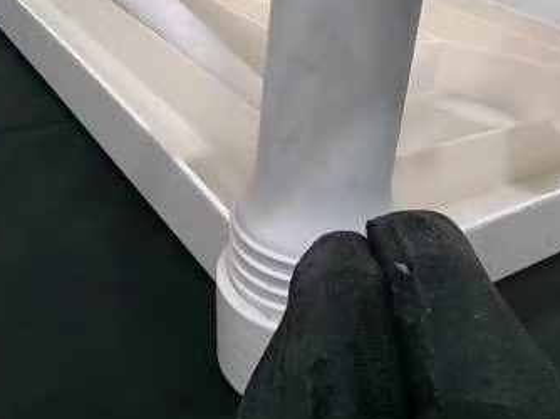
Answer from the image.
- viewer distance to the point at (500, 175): 13in.
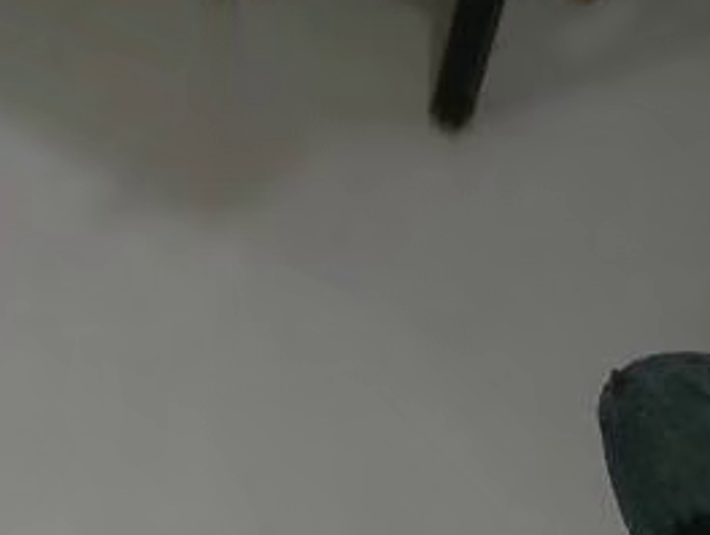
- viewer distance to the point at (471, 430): 34in.
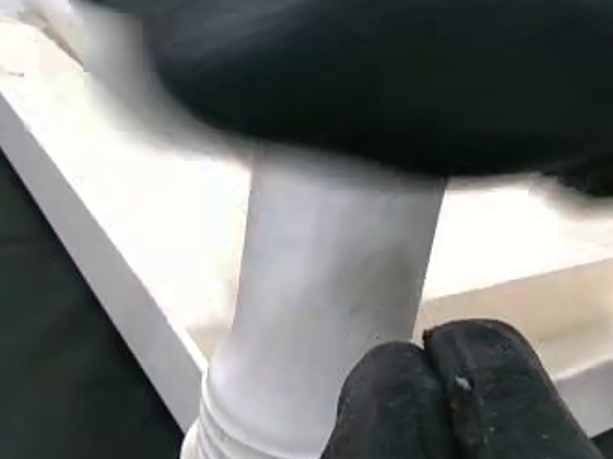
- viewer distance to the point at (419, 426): 3in.
